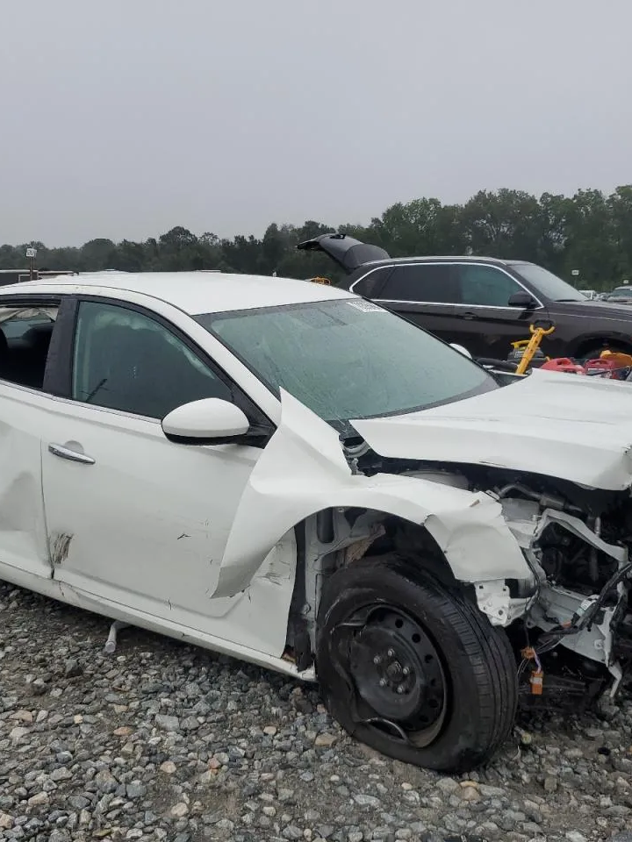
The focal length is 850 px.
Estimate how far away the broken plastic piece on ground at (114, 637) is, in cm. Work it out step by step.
Edge pixels: (121, 621), (105, 654)
Real size ≈ 16.0 cm
Size in the image = √((121 − 105)² + (654 − 621)²) = 37 px
Depth = focal length × real size / size in the image = 850 × 16.0 / 37 = 367.6 cm
